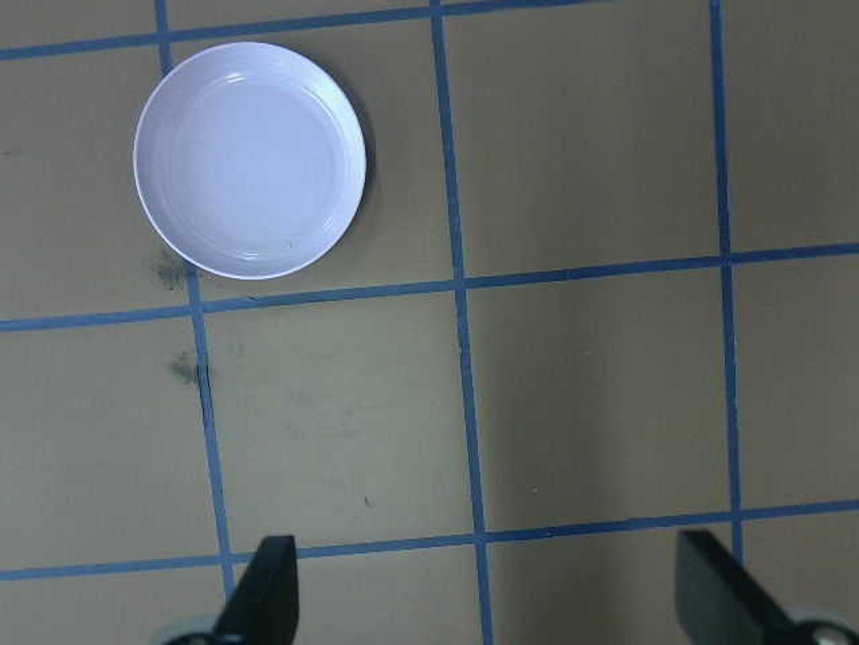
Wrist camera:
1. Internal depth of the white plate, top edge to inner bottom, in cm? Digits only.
2.1
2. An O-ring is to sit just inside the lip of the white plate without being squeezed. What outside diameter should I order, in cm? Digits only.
18.2
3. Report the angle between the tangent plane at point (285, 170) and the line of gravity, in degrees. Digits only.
90
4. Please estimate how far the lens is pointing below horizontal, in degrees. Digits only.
85
